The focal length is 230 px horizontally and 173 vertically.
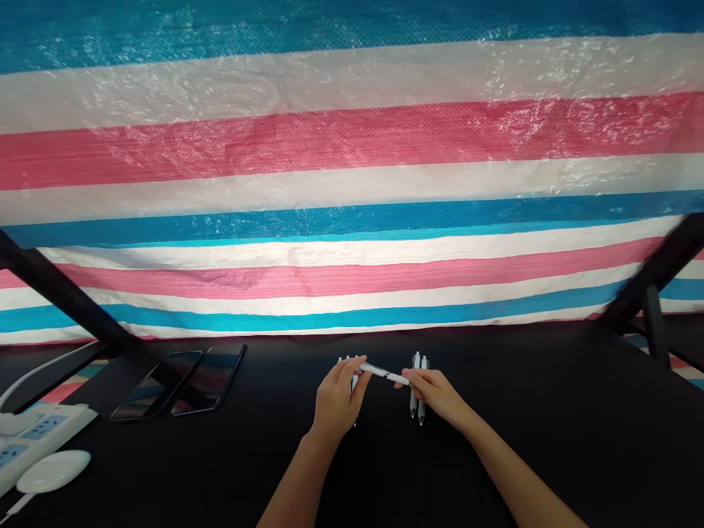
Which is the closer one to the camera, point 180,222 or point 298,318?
point 180,222

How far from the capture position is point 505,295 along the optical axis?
0.415m

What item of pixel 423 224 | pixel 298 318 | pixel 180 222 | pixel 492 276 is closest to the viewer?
pixel 423 224

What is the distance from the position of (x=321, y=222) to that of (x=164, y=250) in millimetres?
290

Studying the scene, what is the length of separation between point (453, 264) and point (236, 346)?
51.7 cm

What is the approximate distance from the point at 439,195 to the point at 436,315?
12.43 inches

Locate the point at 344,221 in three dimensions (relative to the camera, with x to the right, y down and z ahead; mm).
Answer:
(-9, -77, 318)

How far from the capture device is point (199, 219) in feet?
1.136

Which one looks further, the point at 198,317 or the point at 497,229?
the point at 198,317

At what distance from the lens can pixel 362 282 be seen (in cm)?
38.9

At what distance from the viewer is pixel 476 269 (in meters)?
0.376

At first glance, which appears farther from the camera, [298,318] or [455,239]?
[298,318]

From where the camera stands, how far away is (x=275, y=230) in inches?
13.18

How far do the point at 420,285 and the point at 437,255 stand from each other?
0.265 feet

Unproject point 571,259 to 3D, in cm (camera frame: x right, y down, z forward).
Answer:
(39.4, -1.0, 37.8)

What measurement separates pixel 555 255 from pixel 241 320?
0.606 metres

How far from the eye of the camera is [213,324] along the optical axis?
50.3 cm

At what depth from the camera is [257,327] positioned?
0.496 metres

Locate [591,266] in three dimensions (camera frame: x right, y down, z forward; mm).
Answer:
(458, 6, 399)

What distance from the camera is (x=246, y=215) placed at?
1.087 ft

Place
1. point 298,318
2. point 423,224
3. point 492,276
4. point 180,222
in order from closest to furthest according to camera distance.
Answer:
point 423,224 → point 180,222 → point 492,276 → point 298,318

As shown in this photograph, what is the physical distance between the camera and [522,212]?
29.7cm

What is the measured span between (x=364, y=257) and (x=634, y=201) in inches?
14.81
